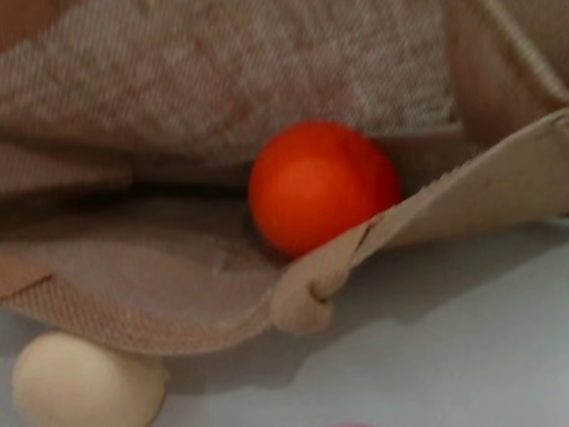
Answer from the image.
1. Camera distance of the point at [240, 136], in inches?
14.3 in
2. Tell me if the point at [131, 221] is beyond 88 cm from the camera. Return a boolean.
False
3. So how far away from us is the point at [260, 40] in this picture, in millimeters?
305 mm
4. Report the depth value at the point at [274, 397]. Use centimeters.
29.6 cm
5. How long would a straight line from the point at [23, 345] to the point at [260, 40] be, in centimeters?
18.9 cm
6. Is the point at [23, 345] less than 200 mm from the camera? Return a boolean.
False
